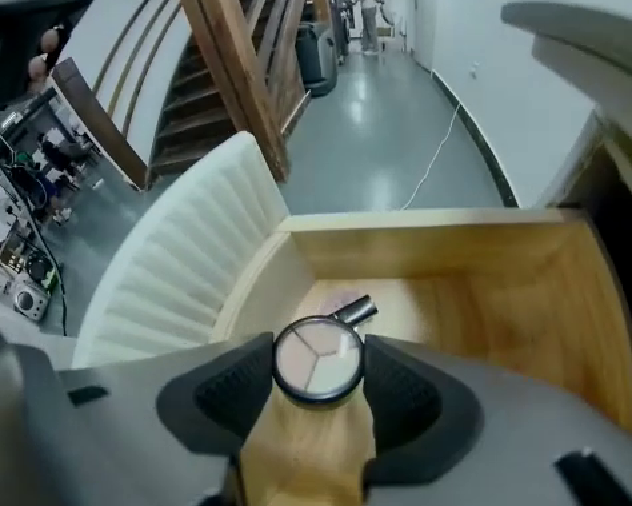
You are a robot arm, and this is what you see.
Prompt: The point at (300, 95) — depth? In centimetres, please.
Response: ~149.7 centimetres.

Prompt: In terms of distance from the camera, does the round compact at (318, 362) exceed the point at (260, 94)? (yes/no)
Response: No.

Prompt: The point at (308, 87) — depth? In centimetres, please.
Response: ~161.2 centimetres.

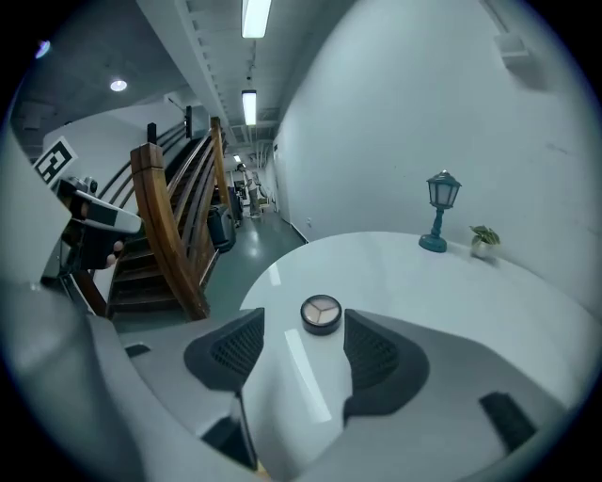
Prompt: The white rounded table at (424, 274) — depth? In centimetres, please.
Response: ~21.7 centimetres.

Prompt: In terms of distance from the camera, does the point at (389, 216) exceed the point at (285, 180)? (yes/no)
Response: No.

Prompt: The point at (333, 201) — depth? In centimetres, please.
Response: ~115.3 centimetres.

